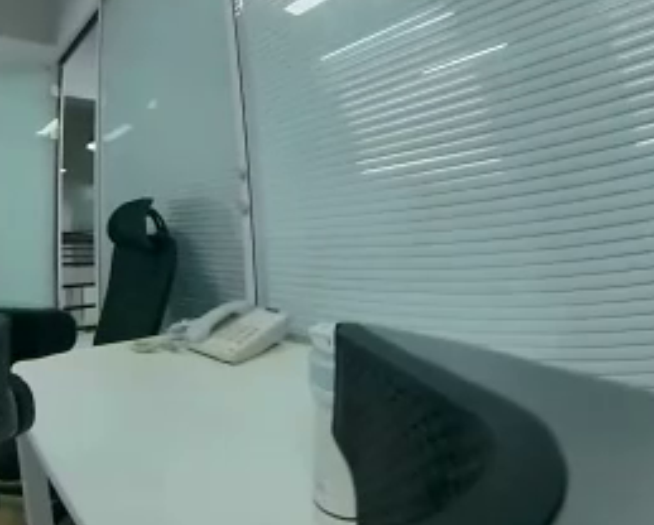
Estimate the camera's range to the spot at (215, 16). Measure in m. 1.02 m
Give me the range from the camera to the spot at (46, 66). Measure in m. 2.03 m
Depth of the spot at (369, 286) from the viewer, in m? 0.87 m
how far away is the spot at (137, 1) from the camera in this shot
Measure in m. 1.29 m
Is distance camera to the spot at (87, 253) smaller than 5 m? Yes
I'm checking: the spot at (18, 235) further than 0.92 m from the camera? Yes
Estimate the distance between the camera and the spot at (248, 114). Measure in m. 1.01 m
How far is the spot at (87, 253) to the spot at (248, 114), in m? 2.10 m
